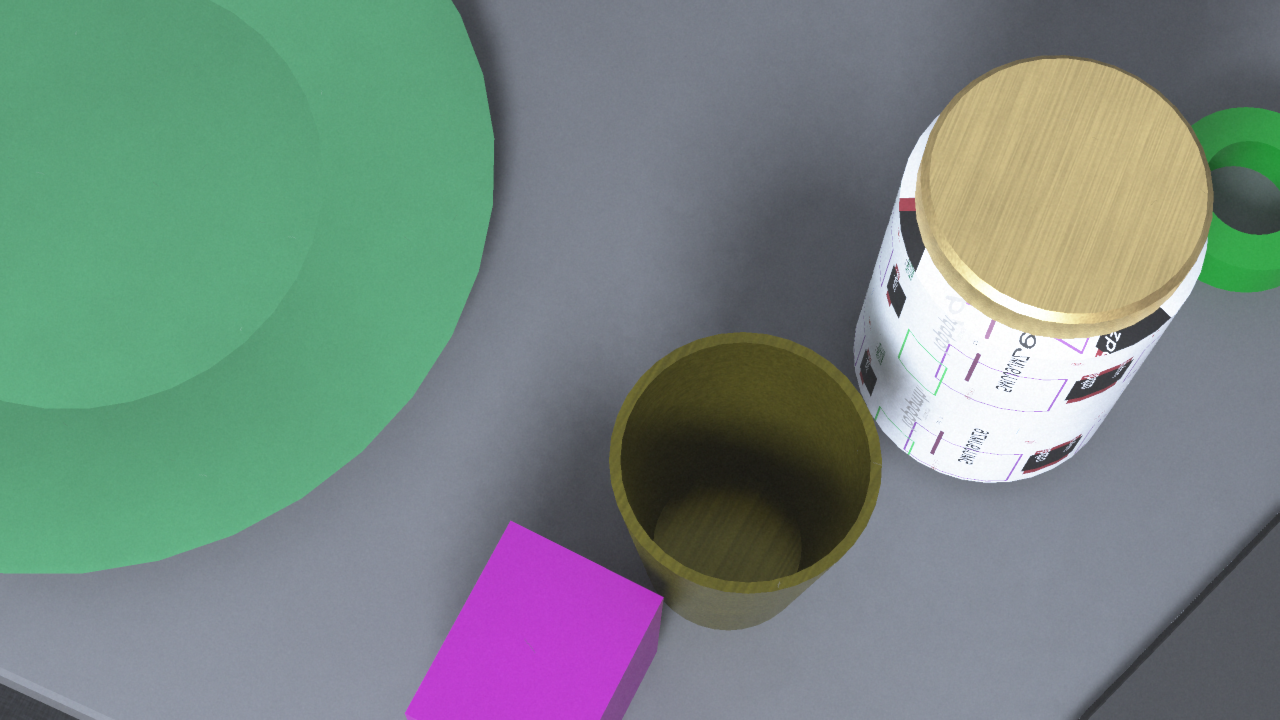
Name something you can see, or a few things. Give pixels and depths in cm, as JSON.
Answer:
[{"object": "jar", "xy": [1030, 265], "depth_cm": 57.0}]

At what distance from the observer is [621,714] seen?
656 millimetres

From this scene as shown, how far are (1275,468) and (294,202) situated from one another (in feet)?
1.04

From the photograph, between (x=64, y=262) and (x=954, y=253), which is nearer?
(x=954, y=253)

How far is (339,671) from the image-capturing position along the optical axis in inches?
26.36

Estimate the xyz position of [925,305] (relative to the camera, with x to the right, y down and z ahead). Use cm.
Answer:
(7.5, -1.4, 59.5)

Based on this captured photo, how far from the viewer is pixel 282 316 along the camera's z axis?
0.70 metres

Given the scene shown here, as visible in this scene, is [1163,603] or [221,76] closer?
[1163,603]

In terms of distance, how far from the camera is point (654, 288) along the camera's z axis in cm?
71.2

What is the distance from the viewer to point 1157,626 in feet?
2.23

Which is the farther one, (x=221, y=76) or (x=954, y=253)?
(x=221, y=76)

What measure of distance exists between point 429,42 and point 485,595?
0.666 feet

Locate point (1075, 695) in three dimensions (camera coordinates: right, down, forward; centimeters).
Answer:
(12.9, 9.9, 67.1)

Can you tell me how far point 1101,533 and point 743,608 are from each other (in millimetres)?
132

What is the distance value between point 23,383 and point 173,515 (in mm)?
68

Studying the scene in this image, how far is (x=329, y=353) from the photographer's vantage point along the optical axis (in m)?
0.69

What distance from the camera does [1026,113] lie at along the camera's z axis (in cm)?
58.4

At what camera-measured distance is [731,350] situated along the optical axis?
614mm
